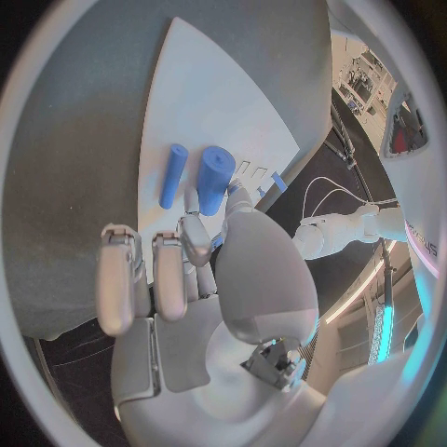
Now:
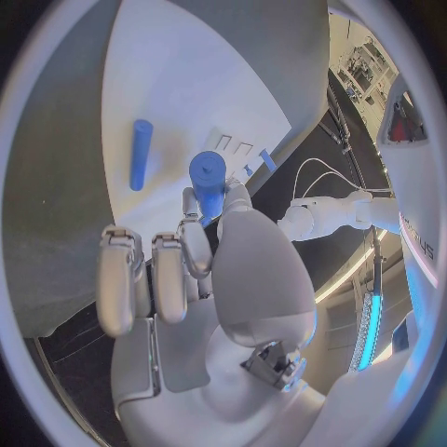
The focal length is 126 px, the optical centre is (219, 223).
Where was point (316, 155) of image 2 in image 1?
[323, 173]
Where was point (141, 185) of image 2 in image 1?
[170, 204]
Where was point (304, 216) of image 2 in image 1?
[314, 234]
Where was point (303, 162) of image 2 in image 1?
[311, 181]
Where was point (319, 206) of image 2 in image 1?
[328, 223]
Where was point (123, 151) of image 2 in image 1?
[157, 170]
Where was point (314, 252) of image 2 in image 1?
[324, 272]
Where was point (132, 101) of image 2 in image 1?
[172, 126]
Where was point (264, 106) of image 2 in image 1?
[276, 133]
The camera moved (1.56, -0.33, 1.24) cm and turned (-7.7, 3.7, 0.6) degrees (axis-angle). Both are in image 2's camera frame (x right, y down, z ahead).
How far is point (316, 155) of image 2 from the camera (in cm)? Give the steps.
Match in image 1: (323, 173)
Lens distortion: too large to triangulate
Estimated depth ≈ 54.6 cm
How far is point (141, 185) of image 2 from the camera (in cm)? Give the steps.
Match in image 1: (170, 204)
Lens distortion: too large to triangulate
Estimated depth ≈ 9.8 cm
